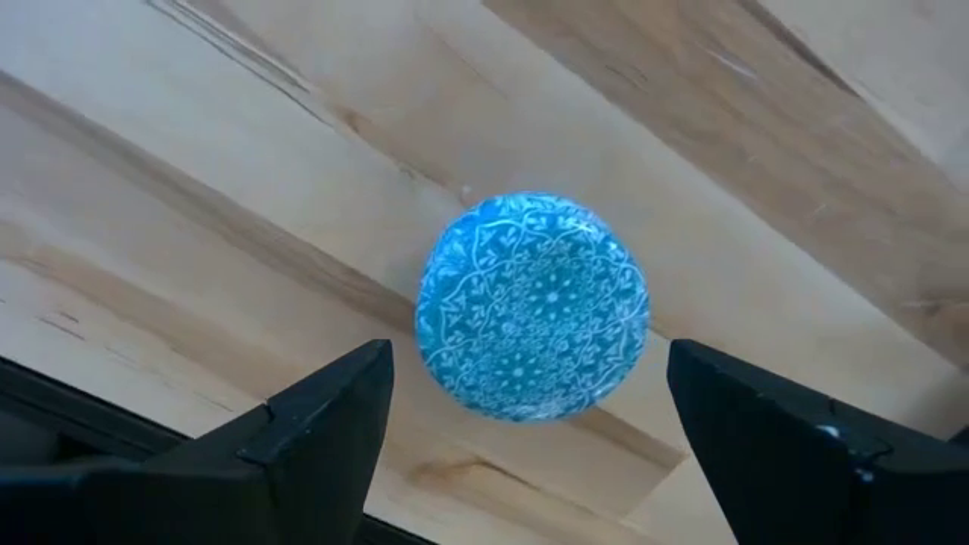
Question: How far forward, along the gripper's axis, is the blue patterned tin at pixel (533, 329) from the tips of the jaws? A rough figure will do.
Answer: 0.02 m

